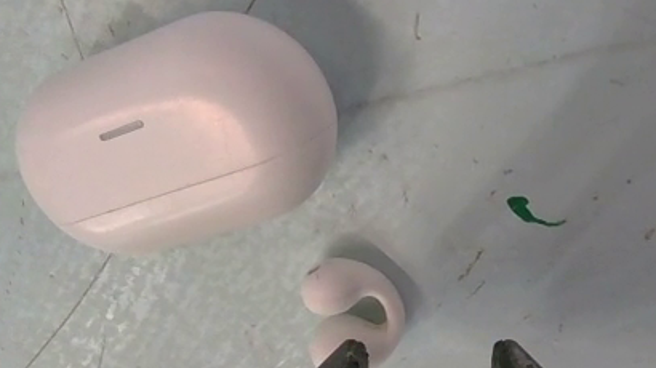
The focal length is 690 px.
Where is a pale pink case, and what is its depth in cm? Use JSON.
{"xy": [176, 133], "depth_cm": 12.1}
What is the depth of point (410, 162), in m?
0.143
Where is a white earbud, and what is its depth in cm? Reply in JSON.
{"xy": [341, 280], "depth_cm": 15.4}
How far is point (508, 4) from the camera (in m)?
0.123
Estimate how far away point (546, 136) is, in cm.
13.5
